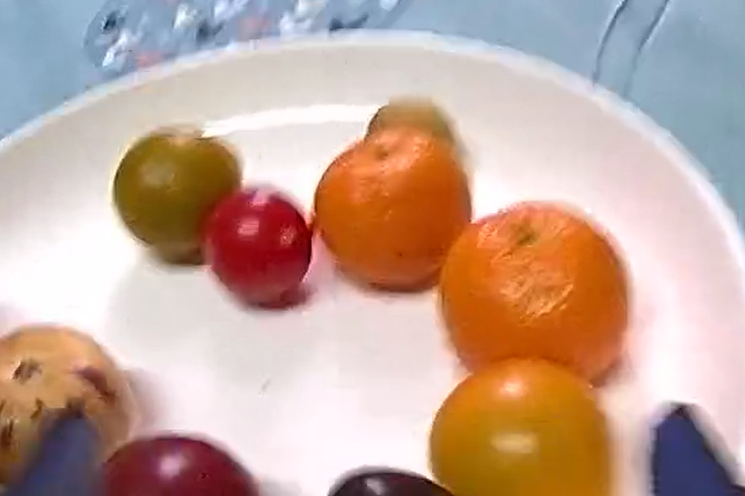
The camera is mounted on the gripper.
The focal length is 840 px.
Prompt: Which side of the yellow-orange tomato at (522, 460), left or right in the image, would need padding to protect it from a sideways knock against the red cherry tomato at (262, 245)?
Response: left

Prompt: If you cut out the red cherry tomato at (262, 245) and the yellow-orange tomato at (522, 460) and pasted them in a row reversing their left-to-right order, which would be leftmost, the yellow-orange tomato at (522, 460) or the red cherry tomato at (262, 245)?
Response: the yellow-orange tomato

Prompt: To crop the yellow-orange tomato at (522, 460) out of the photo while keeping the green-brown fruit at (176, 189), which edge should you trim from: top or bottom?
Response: bottom

